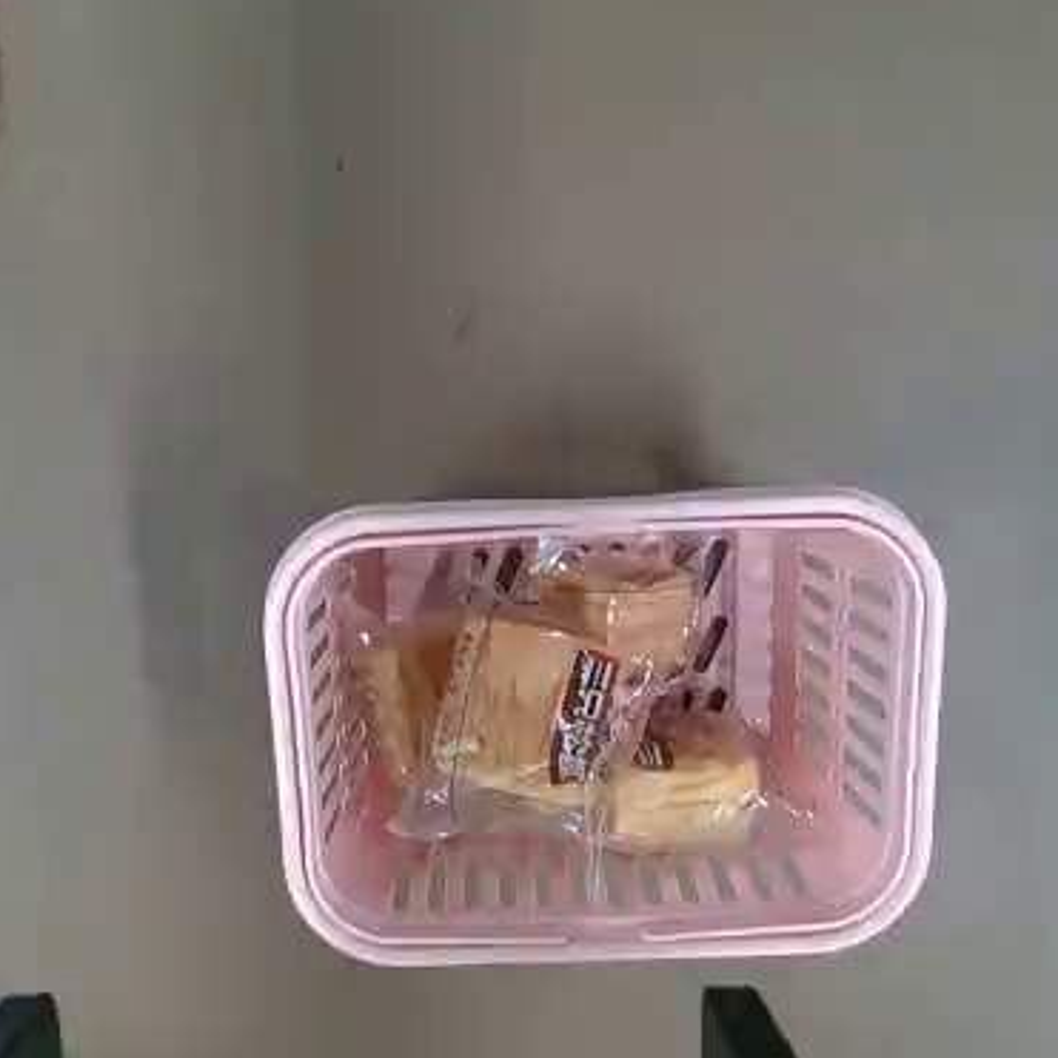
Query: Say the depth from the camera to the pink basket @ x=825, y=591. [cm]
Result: 52.6cm
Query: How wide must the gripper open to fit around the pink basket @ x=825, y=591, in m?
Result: 0.267m
